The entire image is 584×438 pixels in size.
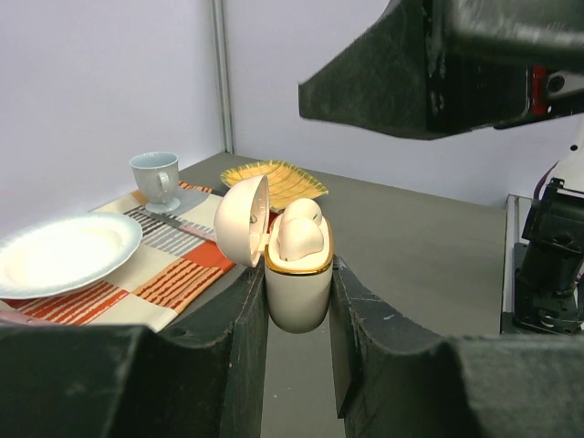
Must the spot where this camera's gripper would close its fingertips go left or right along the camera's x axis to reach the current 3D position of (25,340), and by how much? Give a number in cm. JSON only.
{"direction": "left", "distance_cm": 2.6}

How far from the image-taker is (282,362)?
1.251ft

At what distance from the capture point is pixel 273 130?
3.092 ft

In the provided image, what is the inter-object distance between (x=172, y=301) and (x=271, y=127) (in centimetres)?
60.6

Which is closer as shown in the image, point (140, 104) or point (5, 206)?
point (5, 206)

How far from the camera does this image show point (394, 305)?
1.507 ft

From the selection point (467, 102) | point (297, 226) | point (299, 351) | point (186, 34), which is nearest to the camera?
point (297, 226)

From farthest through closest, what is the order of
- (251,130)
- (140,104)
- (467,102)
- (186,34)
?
1. (251,130)
2. (186,34)
3. (140,104)
4. (467,102)

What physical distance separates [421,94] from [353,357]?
0.11 metres

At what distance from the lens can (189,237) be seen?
0.59 meters

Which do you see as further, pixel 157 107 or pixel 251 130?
pixel 251 130

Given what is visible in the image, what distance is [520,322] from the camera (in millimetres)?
424

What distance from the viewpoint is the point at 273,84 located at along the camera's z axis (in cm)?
88.5

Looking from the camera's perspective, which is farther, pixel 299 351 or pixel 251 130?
pixel 251 130

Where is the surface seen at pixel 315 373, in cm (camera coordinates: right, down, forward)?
(1.9, 16.1, 37.0)

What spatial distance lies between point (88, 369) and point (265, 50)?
928 mm

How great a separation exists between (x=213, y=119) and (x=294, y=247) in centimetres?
92.8

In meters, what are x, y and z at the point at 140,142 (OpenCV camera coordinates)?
(-0.342, -0.169, 0.780)

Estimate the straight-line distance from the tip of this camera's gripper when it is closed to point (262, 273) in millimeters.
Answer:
29

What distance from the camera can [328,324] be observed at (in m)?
0.43

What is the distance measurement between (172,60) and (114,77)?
0.16 metres

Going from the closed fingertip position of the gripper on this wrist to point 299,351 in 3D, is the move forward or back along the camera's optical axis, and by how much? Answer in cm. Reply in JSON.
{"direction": "forward", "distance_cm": 24.6}

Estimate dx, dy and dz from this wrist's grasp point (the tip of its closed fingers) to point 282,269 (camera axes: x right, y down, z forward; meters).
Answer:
(-0.005, -0.004, -0.041)

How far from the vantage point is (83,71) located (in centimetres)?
63.6

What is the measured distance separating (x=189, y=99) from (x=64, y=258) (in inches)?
20.13

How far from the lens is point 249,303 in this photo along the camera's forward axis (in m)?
0.10

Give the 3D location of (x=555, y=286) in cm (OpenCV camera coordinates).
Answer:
(33.0, 8.5, 45.0)
